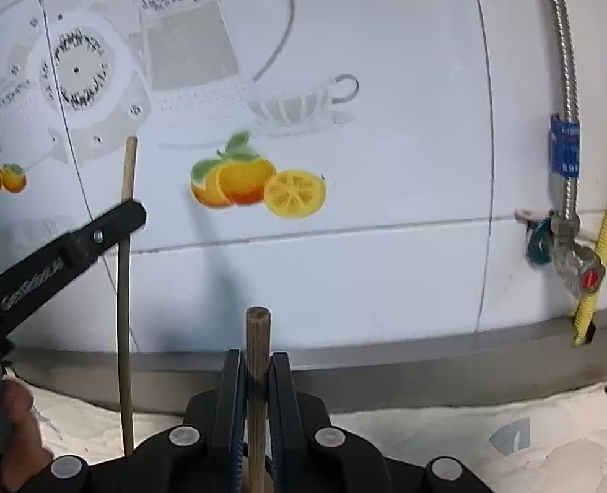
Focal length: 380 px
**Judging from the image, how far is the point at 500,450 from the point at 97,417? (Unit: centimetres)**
42.7 cm

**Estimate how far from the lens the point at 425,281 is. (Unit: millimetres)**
307 mm

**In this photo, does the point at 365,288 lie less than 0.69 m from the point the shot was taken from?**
Yes

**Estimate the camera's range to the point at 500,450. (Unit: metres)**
0.294 m

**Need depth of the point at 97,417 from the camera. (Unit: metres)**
0.348 m

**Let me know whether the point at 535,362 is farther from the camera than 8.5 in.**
Yes

